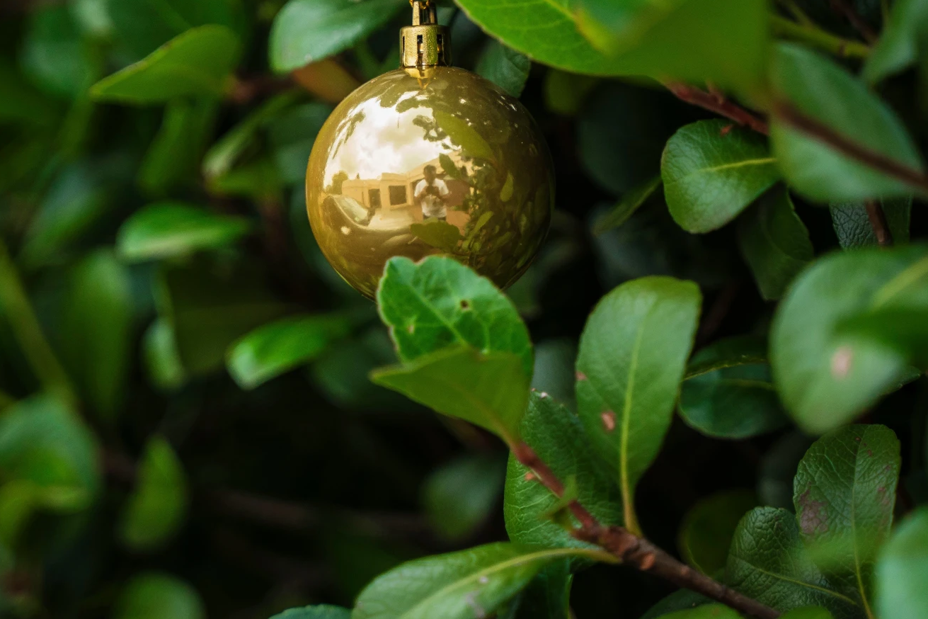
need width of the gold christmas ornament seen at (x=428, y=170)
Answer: 4cm.
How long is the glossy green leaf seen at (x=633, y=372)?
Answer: 4cm.
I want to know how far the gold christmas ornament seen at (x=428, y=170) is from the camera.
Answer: 23cm.
